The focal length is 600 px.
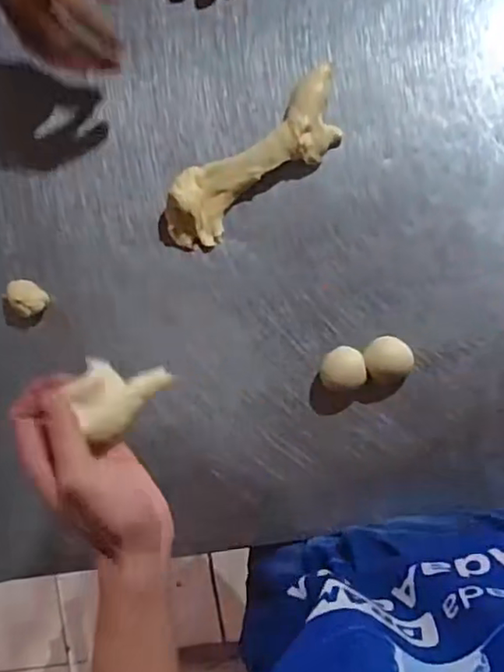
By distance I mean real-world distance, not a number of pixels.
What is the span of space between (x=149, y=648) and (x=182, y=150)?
1.494ft

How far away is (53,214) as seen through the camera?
0.637 m

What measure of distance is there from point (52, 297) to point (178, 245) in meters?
0.138

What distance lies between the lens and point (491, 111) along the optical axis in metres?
0.557

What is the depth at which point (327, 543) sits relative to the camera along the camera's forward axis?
1.631ft

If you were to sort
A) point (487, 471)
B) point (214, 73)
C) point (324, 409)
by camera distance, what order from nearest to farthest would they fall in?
point (487, 471)
point (324, 409)
point (214, 73)

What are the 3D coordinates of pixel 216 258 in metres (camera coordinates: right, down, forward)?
(-0.033, -0.075, 0.604)

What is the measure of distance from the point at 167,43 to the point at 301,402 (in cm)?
38.7

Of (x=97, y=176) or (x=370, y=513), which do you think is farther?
(x=97, y=176)

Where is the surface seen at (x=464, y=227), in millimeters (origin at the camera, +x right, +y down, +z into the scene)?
(197, -99, 551)

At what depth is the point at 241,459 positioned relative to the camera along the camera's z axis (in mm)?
562

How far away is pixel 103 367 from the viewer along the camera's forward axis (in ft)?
1.383

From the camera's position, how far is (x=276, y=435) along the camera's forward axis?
1.860ft

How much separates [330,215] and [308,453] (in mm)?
228

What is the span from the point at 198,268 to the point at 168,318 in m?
0.058

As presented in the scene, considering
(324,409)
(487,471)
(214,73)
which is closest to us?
(487,471)

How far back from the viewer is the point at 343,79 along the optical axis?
0.595 metres

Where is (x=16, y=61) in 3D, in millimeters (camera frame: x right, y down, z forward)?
(-239, -279, 658)

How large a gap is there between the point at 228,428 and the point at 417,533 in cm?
20.2

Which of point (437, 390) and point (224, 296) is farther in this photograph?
point (224, 296)

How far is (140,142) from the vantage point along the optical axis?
24.84 inches

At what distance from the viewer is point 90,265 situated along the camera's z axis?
24.44 inches

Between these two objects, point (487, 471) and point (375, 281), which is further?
point (375, 281)
